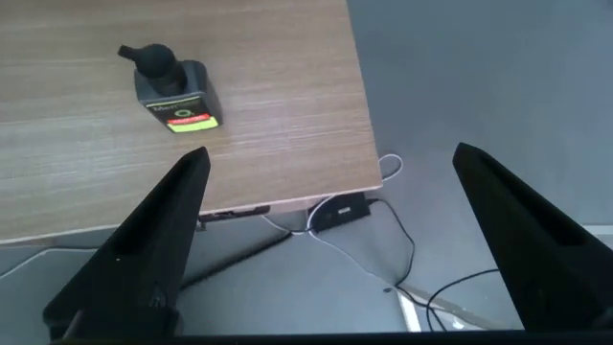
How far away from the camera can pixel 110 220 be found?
1.176 feet

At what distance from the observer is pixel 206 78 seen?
0.990 feet

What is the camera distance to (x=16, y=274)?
914 millimetres

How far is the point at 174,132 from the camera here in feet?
1.228

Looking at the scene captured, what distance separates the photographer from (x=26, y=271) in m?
0.917

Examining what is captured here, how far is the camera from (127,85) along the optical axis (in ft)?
1.242

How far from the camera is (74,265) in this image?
0.936 m

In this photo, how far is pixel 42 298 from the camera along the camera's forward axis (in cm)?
92.0
